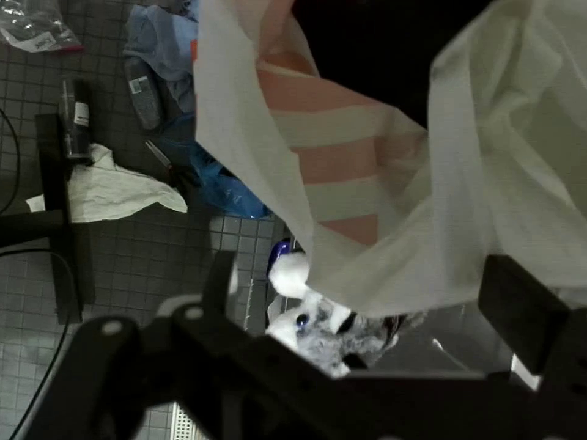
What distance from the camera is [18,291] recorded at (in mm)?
1286

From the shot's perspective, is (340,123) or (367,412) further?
(340,123)

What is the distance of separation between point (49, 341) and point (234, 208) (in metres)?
0.675

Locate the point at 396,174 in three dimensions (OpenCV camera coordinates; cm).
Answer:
(6.0, -2.7, 26.7)

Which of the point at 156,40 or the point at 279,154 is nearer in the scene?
the point at 279,154

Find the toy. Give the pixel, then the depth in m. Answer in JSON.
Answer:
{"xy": [326, 333], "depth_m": 0.275}

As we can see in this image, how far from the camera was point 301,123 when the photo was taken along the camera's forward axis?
247 mm

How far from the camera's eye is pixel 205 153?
1.169 m

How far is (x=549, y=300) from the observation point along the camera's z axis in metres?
0.128

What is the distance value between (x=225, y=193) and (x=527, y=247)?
113.6 cm

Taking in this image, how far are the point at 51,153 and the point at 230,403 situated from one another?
1312 millimetres

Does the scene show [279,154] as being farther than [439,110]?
Yes

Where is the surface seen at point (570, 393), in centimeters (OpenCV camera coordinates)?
(5.0, 3.2, 8.3)

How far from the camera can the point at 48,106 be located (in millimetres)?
1284

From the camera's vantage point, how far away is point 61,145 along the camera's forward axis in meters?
1.224

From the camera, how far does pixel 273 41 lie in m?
0.259

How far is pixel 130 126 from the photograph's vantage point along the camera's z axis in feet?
4.344

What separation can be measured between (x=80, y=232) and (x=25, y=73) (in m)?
0.490
